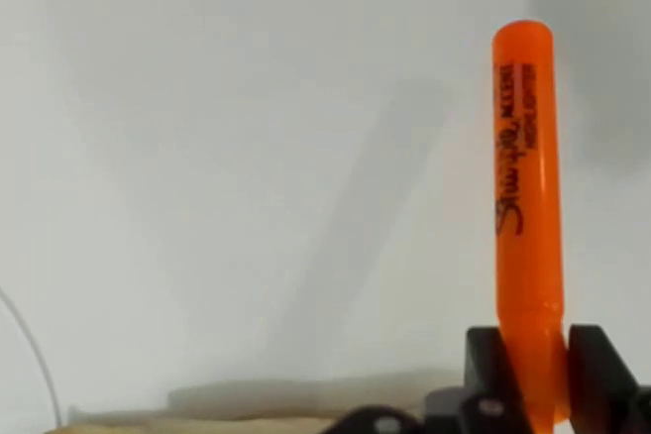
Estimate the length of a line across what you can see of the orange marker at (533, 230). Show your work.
Physical span ≈ 1.6 cm
Edges: (496, 232), (560, 229)
Span in the image = sqrt((560 - 496)^2 + (232 - 229)^2) = 64 px
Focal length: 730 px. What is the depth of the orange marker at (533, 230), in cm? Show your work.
Depth = focal length * physical span / span in the image = 730 * 1.6 / 64 = 18.2 cm
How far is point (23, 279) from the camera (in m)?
0.24
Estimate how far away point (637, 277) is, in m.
0.27
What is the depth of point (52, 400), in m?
0.25
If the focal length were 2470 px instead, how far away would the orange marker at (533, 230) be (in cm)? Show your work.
Depth = focal length * physical span / span in the image = 2470 * 1.6 / 64 = 61.8 cm
